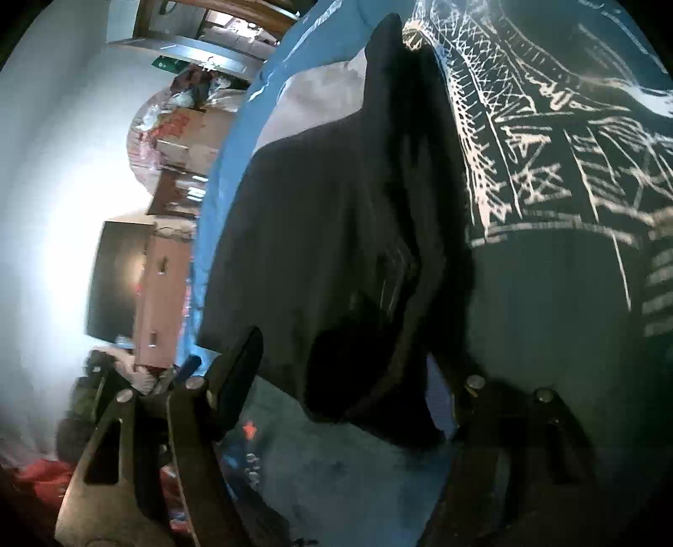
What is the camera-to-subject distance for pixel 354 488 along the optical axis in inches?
4.72

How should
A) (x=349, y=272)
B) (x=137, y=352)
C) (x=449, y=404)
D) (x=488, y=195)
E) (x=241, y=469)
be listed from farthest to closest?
(x=137, y=352) → (x=241, y=469) → (x=349, y=272) → (x=488, y=195) → (x=449, y=404)

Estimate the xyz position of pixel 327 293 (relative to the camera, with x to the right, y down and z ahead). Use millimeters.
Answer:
(-2, 12, 144)

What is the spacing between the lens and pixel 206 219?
73.0 centimetres

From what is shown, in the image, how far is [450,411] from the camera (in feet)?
0.212

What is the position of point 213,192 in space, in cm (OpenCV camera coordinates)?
(-37.4, -24.9, 74.4)

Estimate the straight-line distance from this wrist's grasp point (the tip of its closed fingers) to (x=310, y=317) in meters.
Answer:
0.025

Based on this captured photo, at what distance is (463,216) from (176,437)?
0.443 ft

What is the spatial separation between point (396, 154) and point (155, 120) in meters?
2.311

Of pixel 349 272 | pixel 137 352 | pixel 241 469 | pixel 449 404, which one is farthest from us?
pixel 137 352

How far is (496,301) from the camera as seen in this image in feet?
0.291

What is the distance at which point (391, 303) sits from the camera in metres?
0.116

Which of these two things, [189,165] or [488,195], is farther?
[189,165]

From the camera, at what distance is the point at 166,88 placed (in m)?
1.805

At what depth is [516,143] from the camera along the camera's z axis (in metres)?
0.086

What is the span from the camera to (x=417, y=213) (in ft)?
0.375

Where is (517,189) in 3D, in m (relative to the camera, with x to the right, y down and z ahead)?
(0.079, -0.035, 0.086)

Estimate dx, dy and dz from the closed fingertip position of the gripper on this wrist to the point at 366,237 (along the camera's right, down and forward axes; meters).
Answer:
(0.017, -0.054, 0.005)

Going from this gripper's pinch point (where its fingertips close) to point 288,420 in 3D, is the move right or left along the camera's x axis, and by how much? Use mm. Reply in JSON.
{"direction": "left", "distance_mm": 37}

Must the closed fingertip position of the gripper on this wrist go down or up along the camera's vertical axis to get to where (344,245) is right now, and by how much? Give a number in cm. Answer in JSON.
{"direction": "up", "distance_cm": 5.1}

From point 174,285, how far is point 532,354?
1717mm

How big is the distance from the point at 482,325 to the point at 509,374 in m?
0.024

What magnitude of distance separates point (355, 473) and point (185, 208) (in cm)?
218.1

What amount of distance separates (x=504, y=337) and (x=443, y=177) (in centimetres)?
7.9

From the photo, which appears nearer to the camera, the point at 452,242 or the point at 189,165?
the point at 452,242

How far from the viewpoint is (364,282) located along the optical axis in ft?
0.432

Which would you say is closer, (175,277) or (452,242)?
(452,242)
